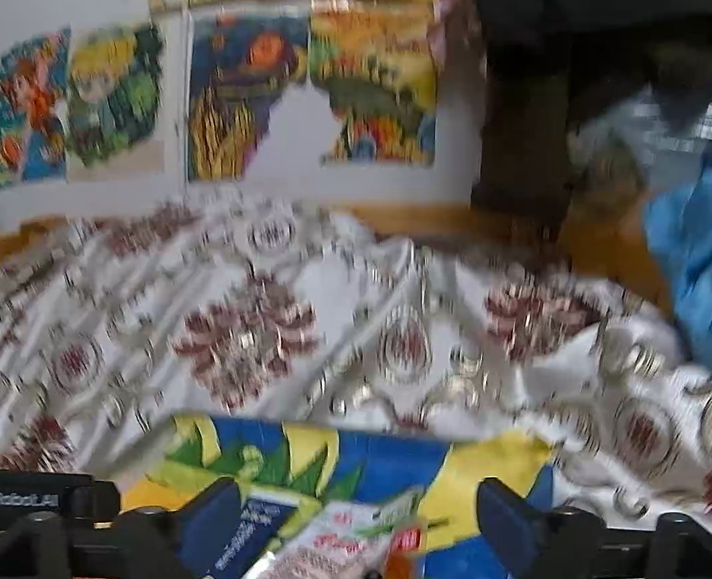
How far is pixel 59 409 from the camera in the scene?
445 millimetres

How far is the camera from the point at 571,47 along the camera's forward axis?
58.5cm

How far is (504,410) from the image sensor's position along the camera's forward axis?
0.52 meters

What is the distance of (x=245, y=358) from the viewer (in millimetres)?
539

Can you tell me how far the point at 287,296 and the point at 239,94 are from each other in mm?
621

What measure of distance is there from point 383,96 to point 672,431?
0.88m

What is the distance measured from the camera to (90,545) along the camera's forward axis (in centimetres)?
7.1

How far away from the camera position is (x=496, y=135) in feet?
2.29

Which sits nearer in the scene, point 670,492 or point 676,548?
point 676,548

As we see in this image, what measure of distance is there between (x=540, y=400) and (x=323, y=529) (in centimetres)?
29.2

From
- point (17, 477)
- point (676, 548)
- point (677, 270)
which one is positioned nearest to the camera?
point (676, 548)

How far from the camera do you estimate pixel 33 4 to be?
93.7 cm

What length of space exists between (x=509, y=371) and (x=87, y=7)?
1.21 metres

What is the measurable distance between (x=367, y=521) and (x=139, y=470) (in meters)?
0.22

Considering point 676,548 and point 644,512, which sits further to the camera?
point 644,512

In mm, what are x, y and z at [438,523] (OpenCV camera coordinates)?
(63, 175, 345)

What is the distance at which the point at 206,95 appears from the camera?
1009mm

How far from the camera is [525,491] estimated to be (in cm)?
33.8

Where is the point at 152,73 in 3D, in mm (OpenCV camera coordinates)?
(-451, -502, 993)

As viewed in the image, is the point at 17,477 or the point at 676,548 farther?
the point at 17,477

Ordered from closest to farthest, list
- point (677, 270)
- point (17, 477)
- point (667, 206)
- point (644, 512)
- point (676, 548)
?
point (676, 548) → point (17, 477) → point (644, 512) → point (677, 270) → point (667, 206)

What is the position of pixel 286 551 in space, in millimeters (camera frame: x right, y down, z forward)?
(-48, 177, 306)

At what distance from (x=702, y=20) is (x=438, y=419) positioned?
0.63 m
